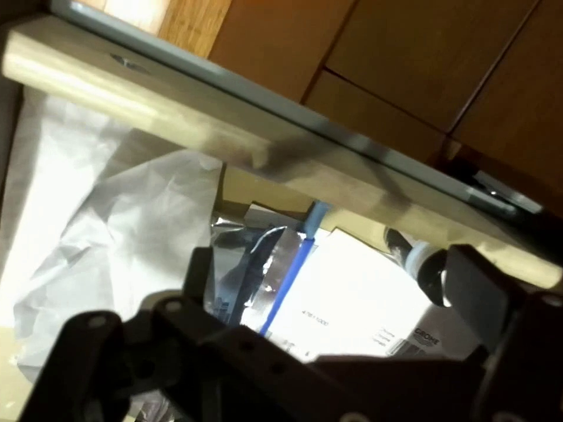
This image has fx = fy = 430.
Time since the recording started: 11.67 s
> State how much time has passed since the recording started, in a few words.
11.67 seconds
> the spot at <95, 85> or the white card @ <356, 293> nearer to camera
the spot at <95, 85>
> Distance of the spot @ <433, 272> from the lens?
~22.4 cm
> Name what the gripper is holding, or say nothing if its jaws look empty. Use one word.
Nothing
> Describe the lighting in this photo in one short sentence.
The lighting is uneven, with bright glare on the white items and dark shadows elsewhere.
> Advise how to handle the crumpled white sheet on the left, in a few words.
Pinch gently to avoid tearing
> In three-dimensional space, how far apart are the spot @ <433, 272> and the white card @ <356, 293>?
~5.9 cm
